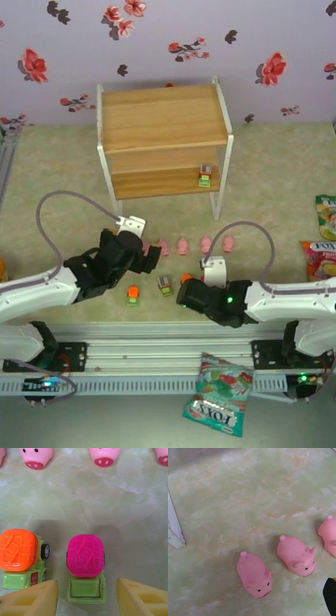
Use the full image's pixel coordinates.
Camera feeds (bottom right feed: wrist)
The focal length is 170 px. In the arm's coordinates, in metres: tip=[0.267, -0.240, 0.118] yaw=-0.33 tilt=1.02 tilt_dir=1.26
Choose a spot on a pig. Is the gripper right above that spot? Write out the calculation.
Pig: pixel (254, 575)
Going straight down, the gripper lands at: (246, 595)
Gap right in the image ≈ 0.009 m
Gap up in the image ≈ 0.017 m
Image right, in the arm's axes = (cos(yaw), sin(yaw)) = (cos(-0.33), sin(-0.33)) = (0.946, -0.324)
Image up, in the arm's axes = (-sin(yaw), cos(yaw)) = (0.324, 0.946)
Move = gap right × image right + gap up × image up = 0.009 × (0.946, -0.324) + 0.017 × (0.324, 0.946) = (0.014, 0.013) m
New position = tip + move = (0.267, -0.240) + (0.014, 0.013) = (0.281, -0.227) m
Distance to move = √(0.014² + 0.013²) = 0.019 m
Lined up (within 0.02 m)? 0.019 < 0.02, so yes
